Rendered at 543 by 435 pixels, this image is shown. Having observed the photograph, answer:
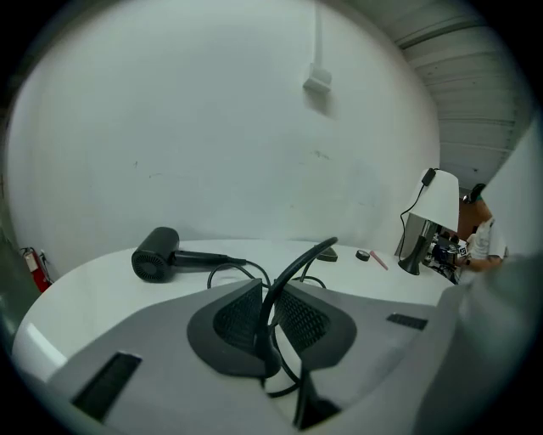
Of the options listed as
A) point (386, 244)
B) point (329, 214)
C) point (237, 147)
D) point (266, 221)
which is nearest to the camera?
point (237, 147)

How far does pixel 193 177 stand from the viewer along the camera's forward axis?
31.8 centimetres

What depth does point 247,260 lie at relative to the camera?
30.8 centimetres

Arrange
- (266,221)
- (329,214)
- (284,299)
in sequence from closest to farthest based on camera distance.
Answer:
(284,299) < (266,221) < (329,214)

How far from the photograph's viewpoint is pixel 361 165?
448 millimetres

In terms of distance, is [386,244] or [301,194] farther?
[386,244]

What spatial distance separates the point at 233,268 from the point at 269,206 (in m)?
0.216

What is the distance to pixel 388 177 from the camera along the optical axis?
1.700 feet

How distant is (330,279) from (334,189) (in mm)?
319

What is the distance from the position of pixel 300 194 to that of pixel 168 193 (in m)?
0.409

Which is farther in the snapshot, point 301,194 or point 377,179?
point 377,179

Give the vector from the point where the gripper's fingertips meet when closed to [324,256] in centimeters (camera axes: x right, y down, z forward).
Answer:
(14.7, 5.9, 23.9)

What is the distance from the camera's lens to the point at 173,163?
0.290 m

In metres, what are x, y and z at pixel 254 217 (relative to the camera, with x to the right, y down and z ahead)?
(-0.051, -0.002, 0.398)

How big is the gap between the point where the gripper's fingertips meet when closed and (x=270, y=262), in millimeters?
216

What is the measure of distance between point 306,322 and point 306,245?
1.275ft

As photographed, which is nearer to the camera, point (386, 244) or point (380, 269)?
point (380, 269)

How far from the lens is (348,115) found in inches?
14.52

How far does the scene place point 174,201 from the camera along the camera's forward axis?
1.050 ft

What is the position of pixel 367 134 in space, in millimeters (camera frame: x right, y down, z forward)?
(412, -355, 414)

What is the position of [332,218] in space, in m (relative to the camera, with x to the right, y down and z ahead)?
(0.242, 0.005, 0.482)

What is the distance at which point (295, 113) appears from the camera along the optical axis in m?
0.328

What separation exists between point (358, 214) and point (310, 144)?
0.380 meters

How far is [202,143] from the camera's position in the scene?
29.6 centimetres

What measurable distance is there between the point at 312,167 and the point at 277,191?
0.146m

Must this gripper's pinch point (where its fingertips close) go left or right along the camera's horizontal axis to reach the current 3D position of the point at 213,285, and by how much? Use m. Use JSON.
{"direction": "left", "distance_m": 0.114}

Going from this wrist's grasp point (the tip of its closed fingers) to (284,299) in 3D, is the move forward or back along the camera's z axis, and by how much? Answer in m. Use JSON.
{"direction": "back", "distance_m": 0.021}
